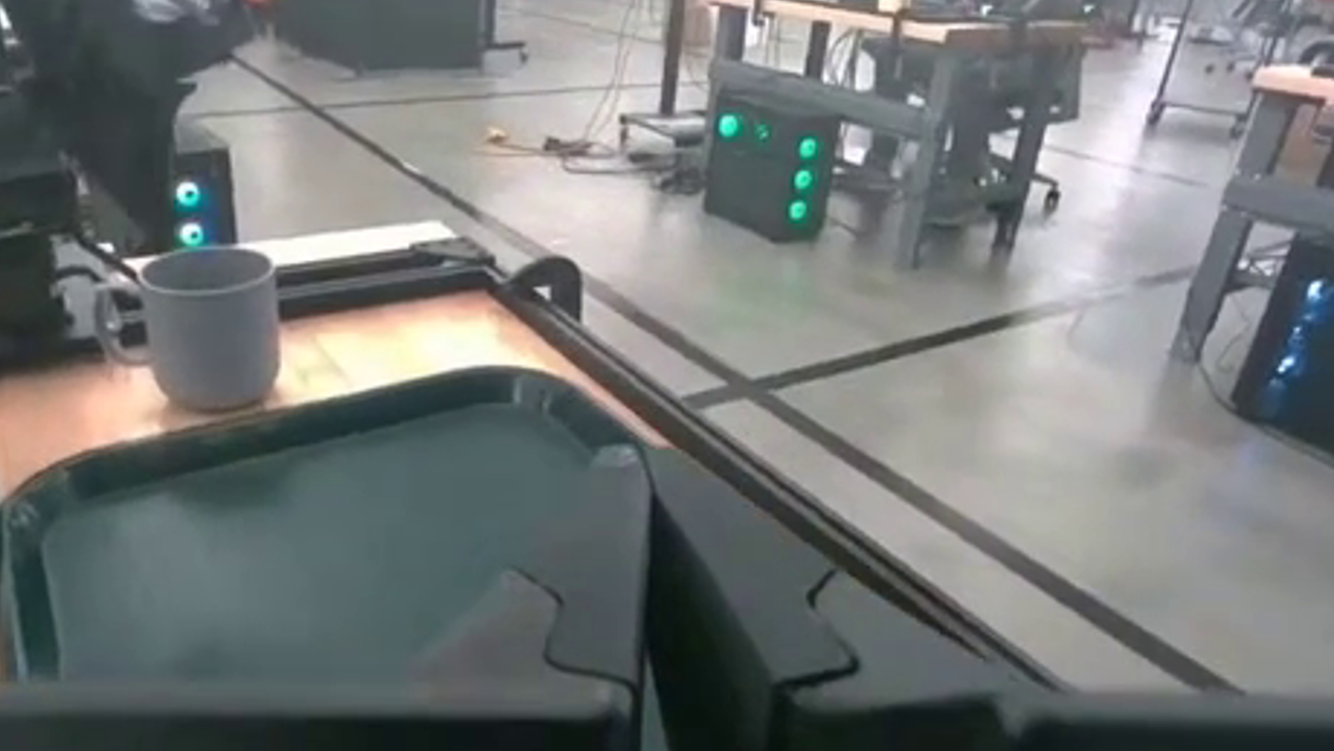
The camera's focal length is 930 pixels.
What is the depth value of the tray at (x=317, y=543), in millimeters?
~499 millimeters

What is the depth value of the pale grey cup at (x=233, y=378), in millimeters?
~622 millimeters

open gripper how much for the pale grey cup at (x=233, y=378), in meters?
~0.110 meters

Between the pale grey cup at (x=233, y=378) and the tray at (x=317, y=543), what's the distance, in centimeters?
~17.3 centimeters

